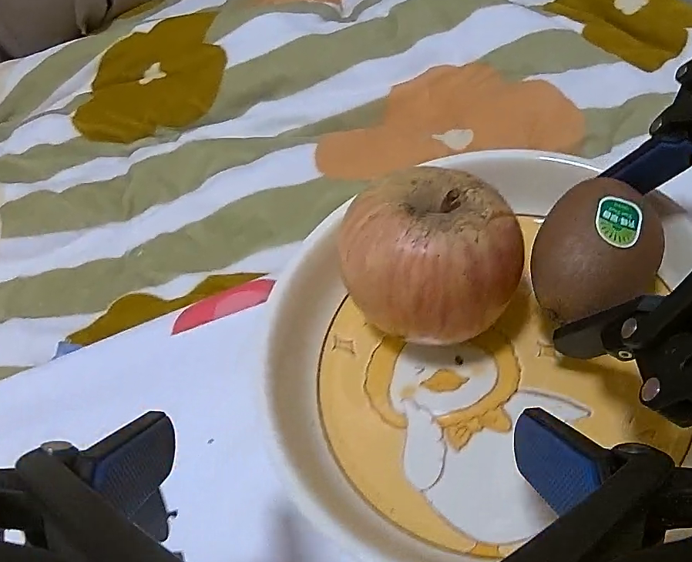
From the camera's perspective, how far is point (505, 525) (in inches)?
7.36

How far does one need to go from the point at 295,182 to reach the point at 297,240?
7.4 cm

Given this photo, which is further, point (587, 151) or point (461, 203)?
point (587, 151)

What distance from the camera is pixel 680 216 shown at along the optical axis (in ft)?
0.716

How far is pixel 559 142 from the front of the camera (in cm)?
55.0

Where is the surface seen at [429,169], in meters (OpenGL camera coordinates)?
(0.033, 0.044, -0.224)

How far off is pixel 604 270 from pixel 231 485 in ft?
0.556

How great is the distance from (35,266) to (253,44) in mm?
394

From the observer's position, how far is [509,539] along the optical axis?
0.183 m

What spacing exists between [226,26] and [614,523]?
2.627 ft

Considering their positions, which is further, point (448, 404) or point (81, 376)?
point (81, 376)

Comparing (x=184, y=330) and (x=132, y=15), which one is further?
(x=132, y=15)

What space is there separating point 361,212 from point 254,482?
0.117 metres

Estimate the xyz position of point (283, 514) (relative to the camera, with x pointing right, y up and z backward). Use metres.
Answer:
(-0.025, -0.092, -0.213)

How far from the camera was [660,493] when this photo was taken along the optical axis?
0.084m

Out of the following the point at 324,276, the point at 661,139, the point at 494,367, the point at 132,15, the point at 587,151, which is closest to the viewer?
the point at 661,139

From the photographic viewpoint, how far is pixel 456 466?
0.205 m

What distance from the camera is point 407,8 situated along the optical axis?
0.691m

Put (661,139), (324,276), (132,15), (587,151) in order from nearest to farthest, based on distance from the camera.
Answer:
(661,139), (324,276), (587,151), (132,15)

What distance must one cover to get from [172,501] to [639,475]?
197 mm

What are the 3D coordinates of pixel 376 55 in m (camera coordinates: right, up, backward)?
(0.037, 0.276, -0.667)

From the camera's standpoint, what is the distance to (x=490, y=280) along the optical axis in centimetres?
19.8

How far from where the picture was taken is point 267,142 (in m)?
0.647
